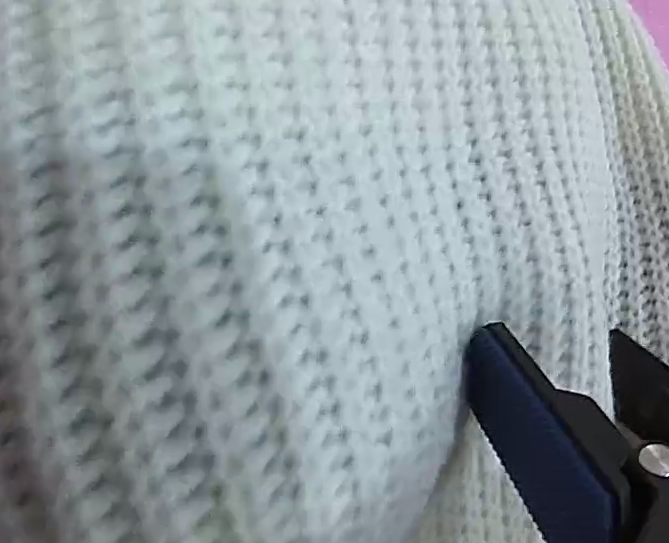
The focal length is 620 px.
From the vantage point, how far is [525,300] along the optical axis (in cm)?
12.3

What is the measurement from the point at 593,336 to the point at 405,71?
7.5 cm

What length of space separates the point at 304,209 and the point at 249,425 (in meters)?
0.032

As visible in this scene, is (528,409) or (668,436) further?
(668,436)

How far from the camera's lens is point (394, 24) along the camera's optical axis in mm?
107

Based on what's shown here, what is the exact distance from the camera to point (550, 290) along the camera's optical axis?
0.126 metres

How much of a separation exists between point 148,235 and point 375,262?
0.122 ft

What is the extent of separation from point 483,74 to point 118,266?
0.086m

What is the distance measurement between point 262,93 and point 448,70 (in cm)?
4.6

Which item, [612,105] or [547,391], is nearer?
[547,391]

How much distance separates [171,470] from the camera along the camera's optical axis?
74 mm

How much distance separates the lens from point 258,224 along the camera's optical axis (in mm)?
85

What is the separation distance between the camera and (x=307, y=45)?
95 mm

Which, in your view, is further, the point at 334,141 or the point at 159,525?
the point at 334,141

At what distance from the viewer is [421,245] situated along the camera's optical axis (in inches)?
4.19

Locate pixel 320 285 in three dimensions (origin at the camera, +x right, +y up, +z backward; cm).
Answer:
(-0.2, -0.2, -9.0)

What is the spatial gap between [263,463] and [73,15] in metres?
0.068

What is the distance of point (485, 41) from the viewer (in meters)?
0.124

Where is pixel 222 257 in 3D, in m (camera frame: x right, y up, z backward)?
(-0.015, 0.002, -0.082)

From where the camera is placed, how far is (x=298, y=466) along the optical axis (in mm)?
83

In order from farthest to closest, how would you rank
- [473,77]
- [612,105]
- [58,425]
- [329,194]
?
1. [612,105]
2. [473,77]
3. [329,194]
4. [58,425]

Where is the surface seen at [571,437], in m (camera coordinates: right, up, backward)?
(0.036, -0.025, -0.084)

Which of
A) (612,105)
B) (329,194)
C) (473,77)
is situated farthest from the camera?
(612,105)
